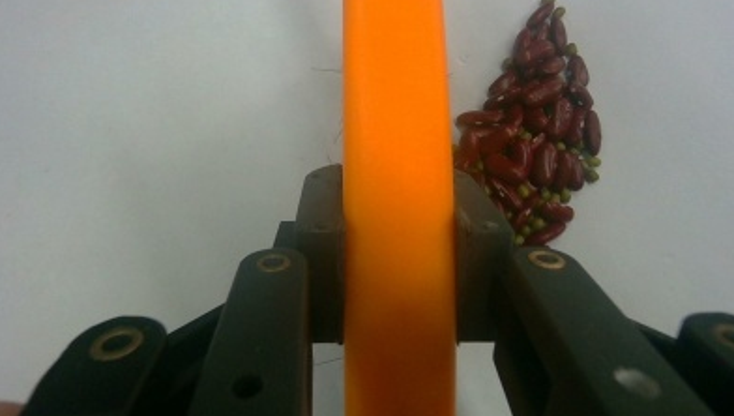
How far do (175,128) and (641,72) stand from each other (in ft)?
0.624

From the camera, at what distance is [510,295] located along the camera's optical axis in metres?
0.072

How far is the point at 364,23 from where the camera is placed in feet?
0.260

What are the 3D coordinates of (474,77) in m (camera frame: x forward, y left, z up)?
(0.165, -0.043, 0.053)

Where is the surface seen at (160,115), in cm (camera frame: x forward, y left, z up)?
(17.0, 8.8, 3.9)

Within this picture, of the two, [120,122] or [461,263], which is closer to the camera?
[461,263]

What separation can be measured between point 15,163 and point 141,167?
0.057 meters

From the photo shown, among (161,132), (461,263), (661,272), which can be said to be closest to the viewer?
(461,263)

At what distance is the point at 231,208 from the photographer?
0.525 feet

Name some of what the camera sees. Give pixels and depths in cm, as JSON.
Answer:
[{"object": "hand brush", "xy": [399, 120], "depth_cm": 7.9}]

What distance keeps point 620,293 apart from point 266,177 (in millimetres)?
138

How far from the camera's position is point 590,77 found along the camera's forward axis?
162mm

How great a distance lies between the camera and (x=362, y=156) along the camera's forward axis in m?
0.080

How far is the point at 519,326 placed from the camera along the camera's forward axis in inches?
2.74

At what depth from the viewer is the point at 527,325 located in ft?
0.211

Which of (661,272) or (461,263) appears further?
(661,272)

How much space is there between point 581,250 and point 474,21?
101mm

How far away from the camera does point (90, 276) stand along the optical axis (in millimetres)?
158
